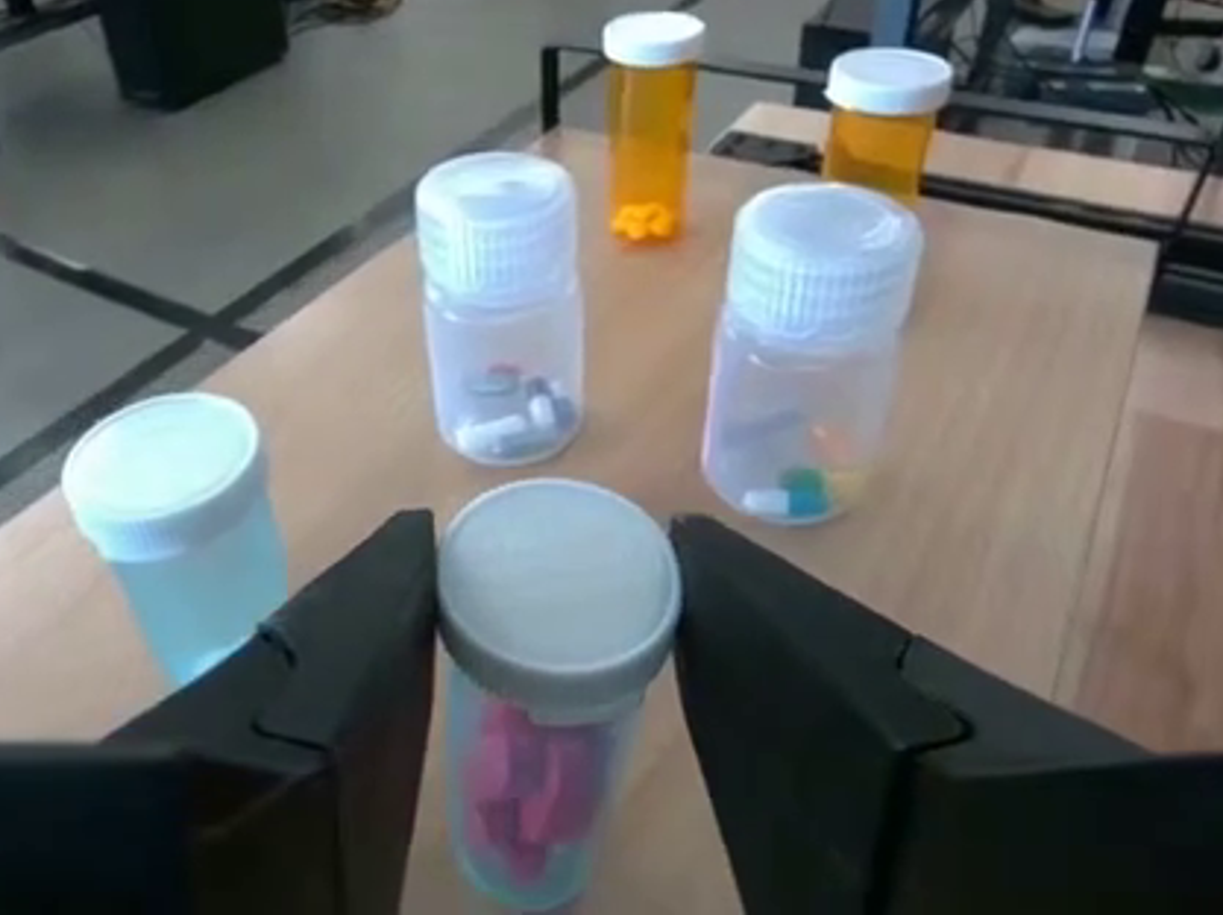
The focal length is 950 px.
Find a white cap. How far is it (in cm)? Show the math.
Location: (555, 561)
Opposite edges: (558, 479), (558, 717)
Apparent size = 717 − 479 = 238 px
Actual size ≈ 2.6 cm
Distance from the camera = focal length × actual size ÷ apparent size = 950 × 2.6 ÷ 238 = 10.4 cm
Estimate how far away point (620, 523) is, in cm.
10.4
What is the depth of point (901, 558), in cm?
18.1
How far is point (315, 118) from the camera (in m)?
2.780
